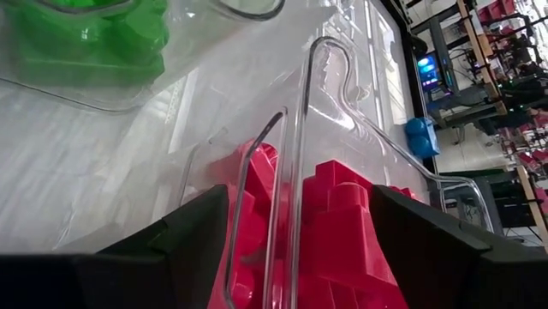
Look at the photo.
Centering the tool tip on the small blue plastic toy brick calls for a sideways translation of 242 mm right.
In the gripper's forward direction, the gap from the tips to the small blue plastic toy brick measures 356 mm.
